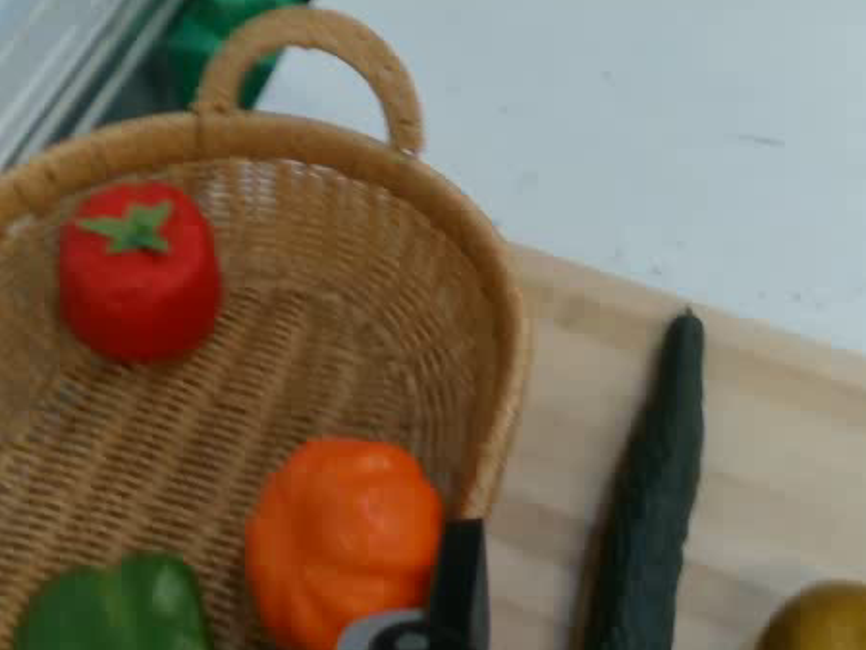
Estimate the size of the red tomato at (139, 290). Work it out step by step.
Real size ≈ 7.8 cm
Opposite edges: (132, 184), (145, 359)
Size in the image = √((145 − 132)² + (359 − 184)²) = 175 px
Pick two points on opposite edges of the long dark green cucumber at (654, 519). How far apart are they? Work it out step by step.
Real size ≈ 3.1 cm
Opposite edges: (610, 514), (687, 524)
Size in the image = √((687 − 610)² + (524 − 514)²) = 78 px
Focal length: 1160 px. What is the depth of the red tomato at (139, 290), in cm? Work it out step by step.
Depth = focal length × real size / size in the image = 1160 × 7.8 / 175 = 51.7 cm
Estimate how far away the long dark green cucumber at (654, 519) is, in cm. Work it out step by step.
Depth = focal length × real size / size in the image = 1160 × 3.1 / 78 = 46.1 cm
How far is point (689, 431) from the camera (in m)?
0.50
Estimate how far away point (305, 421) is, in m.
0.52
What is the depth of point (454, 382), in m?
0.52
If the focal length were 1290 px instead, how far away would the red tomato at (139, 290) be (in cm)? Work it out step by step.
Depth = focal length × real size / size in the image = 1290 × 7.8 / 175 = 57.5 cm
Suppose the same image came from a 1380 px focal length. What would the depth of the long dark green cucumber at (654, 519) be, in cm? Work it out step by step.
Depth = focal length × real size / size in the image = 1380 × 3.1 / 78 = 54.8 cm
